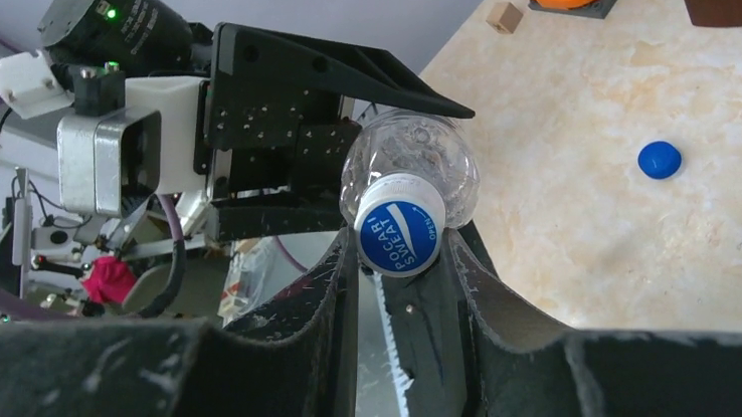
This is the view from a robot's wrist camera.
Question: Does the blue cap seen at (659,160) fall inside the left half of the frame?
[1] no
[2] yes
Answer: 1

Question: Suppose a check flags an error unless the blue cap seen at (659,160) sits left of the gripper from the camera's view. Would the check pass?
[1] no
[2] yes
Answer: 1

